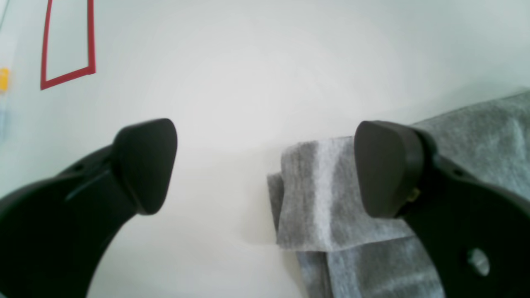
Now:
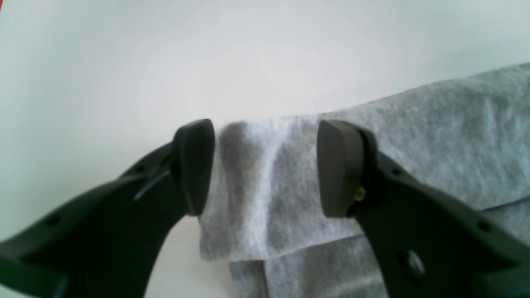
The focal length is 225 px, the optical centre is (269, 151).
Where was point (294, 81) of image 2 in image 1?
[350, 107]
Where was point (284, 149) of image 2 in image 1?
[341, 163]
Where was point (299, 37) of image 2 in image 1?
[354, 72]
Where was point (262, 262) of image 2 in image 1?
[325, 254]
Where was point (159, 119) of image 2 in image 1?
[239, 137]
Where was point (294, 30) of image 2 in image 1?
[350, 66]
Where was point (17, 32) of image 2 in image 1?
[135, 72]
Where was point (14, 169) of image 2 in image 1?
hidden
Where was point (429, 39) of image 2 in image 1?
[470, 70]
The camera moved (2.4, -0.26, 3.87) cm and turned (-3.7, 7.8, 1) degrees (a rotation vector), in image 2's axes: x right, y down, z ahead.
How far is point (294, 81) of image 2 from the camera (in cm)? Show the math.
Same point in image 1: (350, 107)
Lens distortion: small
Without the rotation = (350, 107) rotated by (3.7, -7.8, -1) degrees = (317, 93)
Shift in x = 317 - 294 = 23 px
Pixels from centre = 317 - 269 = 48 px
Depth = (focal length * move right - pixels from centre * move ahead) / shift = (225 * 2.4 - 48 * 3.87) / 23 = (540 - 185.76) / 23 = 354.24 / 23 = 15.4 cm
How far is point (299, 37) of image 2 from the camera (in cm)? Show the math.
Same point in image 1: (354, 72)
Lens distortion: small
Without the rotation = (354, 72) rotated by (3.7, -7.8, -1) degrees = (321, 58)
Shift in x = 321 - 299 = 22 px
Pixels from centre = 321 - 269 = 52 px
Depth = (focal length * move right - pixels from centre * move ahead) / shift = (225 * 2.4 - 52 * 3.87) / 22 = (540 - 201.24) / 22 = 338.76 / 22 = 15.4 cm
